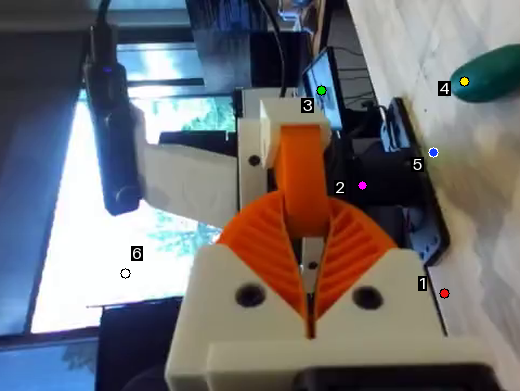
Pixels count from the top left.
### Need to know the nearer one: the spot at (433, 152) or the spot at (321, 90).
spot at (433, 152)

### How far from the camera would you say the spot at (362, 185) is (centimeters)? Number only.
41.7

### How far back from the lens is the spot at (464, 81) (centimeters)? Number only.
27.5

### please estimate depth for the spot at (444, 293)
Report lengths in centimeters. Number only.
39.5

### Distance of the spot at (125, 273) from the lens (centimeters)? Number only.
254.1

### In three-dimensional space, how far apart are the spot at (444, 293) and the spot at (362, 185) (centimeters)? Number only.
14.0

